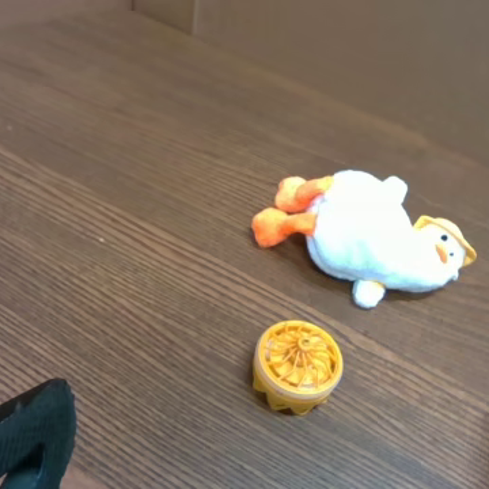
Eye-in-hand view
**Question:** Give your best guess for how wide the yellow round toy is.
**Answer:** Around 0.051 meters, I'd say.

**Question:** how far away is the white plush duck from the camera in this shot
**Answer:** Approximately 0.309 meters.

